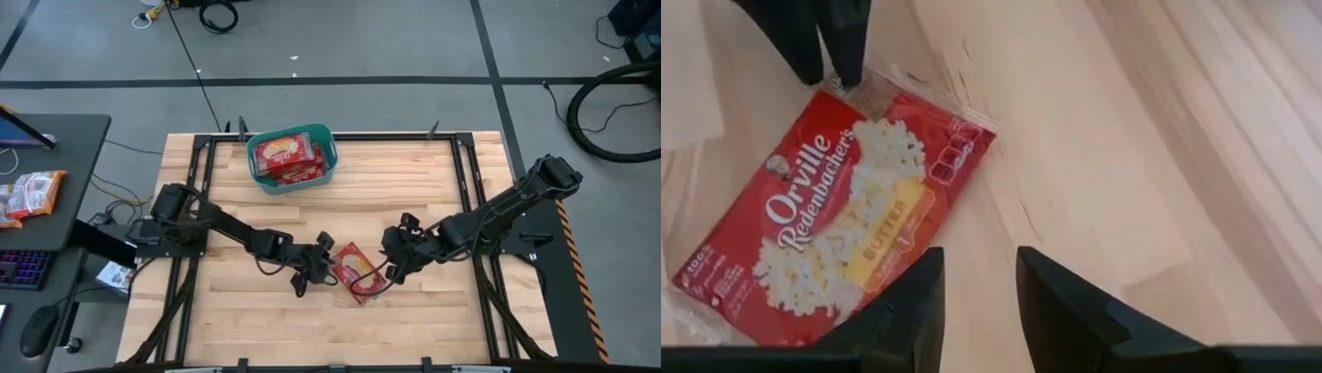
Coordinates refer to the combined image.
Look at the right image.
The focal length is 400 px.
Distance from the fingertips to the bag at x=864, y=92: 172 mm.
